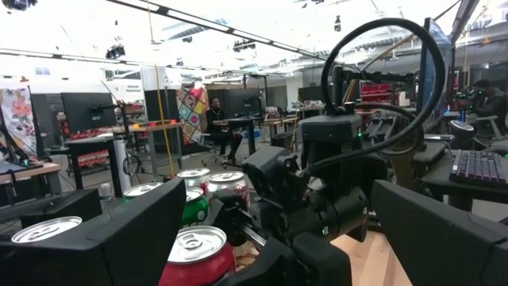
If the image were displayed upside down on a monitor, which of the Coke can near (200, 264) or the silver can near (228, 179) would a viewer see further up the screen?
The Coke can
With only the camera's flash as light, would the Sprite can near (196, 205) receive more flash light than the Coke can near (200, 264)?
No
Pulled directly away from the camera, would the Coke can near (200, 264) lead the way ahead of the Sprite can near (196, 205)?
No
